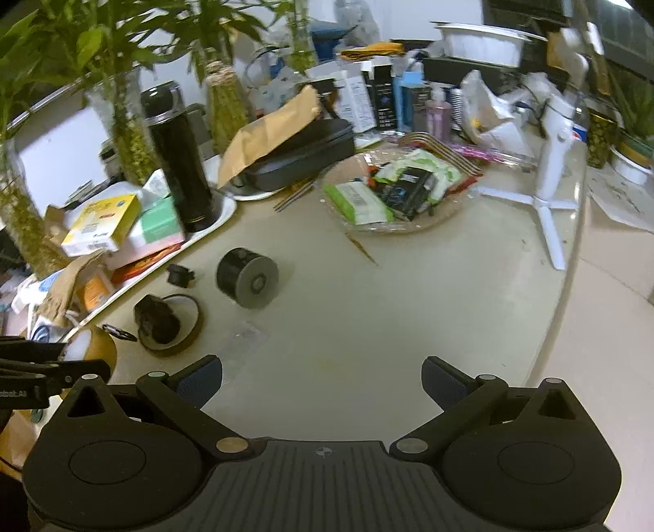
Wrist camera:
1. how wide is the cylinder at (247,276), more than 3 cm?
[1] Yes
[2] No
[1]
2. Any idea how far the white tripod at (547,172) is from the cylinder at (247,276)?
[1] 12 cm
[2] 22 cm
[3] 41 cm
[4] 6 cm
[3]
3. How much distance separates the camera from the cylinder at (247,276)?
[1] 21 cm
[2] 30 cm
[3] 44 cm
[2]
4. In this picture, how far from the camera is the white tripod at (547,172)?
[1] 52 cm
[2] 32 cm
[2]
